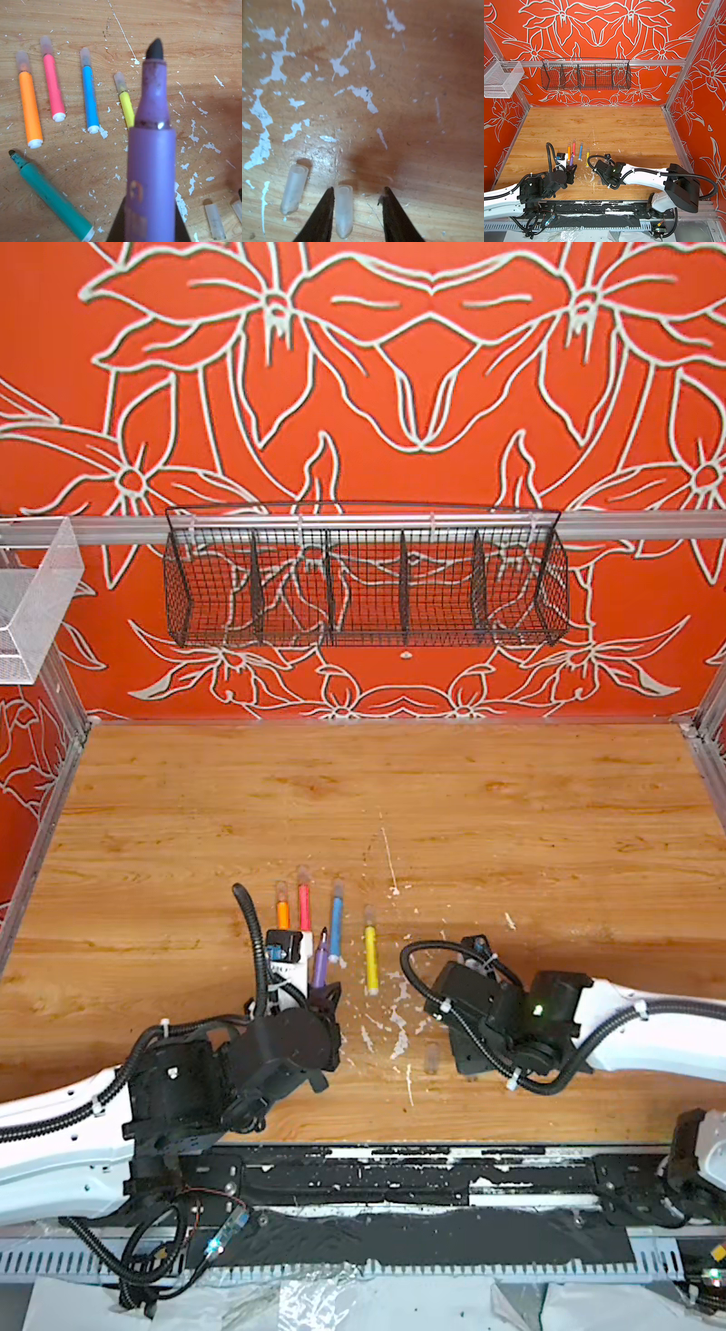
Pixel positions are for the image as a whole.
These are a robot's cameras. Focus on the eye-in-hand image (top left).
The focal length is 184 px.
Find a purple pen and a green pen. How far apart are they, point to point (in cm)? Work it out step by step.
Purple pen: at (149, 141), depth: about 5.1 cm
Green pen: at (53, 198), depth: about 18.8 cm
Offset across the image: about 12.6 cm
Depth offset = 18.8 - 5.1 = 13.7 cm
Distance = sqrt(offset across the image^2 + depth offset^2) = sqrt(12.6^2 + 13.7^2) = 18.6 cm
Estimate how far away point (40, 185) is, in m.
0.191
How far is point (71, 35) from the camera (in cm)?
31.8
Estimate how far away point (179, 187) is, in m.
0.246
